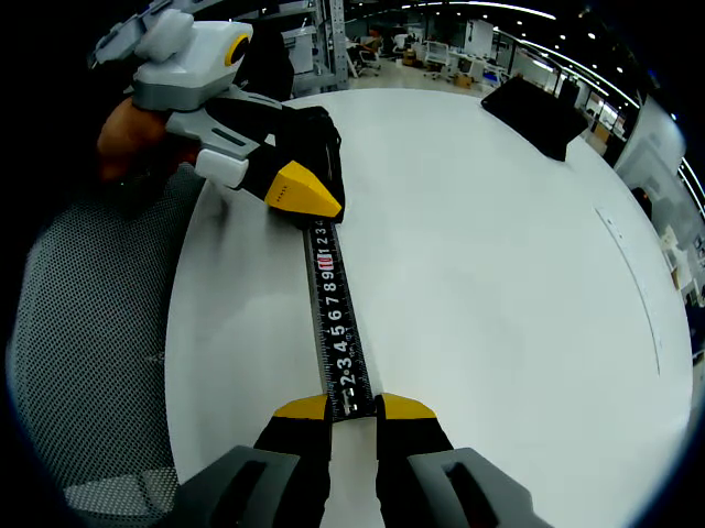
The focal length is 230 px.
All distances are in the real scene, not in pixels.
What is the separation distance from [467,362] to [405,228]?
114 mm

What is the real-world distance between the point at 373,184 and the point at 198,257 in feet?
0.600

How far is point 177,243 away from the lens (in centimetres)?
21.0

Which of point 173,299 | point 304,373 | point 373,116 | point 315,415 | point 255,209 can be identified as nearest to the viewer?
point 315,415

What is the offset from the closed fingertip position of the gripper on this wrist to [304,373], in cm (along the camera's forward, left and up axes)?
(0.8, 3.5, 0.3)

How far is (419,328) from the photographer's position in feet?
0.474

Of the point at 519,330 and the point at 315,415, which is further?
the point at 519,330

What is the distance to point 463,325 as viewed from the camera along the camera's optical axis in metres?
0.144

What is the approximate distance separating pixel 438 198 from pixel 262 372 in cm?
20.7

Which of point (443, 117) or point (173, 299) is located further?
point (443, 117)

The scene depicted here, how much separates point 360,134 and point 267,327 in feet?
0.860

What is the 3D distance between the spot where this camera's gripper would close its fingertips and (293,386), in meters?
0.042

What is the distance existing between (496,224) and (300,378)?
0.208 meters

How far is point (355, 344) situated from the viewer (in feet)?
0.395

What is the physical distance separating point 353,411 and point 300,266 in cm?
11.1

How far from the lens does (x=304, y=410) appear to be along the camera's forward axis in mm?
84

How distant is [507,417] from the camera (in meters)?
0.109

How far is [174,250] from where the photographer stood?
0.671 ft

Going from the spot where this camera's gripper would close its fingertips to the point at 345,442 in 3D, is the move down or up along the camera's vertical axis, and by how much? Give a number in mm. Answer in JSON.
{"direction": "down", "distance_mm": 34}

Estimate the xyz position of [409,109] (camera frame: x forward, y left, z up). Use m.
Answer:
(0.325, -0.096, 0.299)

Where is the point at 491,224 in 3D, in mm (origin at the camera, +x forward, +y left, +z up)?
(186, -127, 50)

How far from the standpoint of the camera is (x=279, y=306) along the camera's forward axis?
0.157m

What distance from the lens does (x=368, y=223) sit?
18.9 cm

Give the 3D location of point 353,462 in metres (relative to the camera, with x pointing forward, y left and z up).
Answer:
(0.105, 0.001, -0.107)

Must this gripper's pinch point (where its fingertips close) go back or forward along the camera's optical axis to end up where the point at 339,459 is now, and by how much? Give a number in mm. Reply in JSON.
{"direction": "back", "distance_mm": 19}

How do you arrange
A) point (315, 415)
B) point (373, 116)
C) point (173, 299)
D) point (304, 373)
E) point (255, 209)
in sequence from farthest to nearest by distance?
point (373, 116)
point (255, 209)
point (173, 299)
point (304, 373)
point (315, 415)
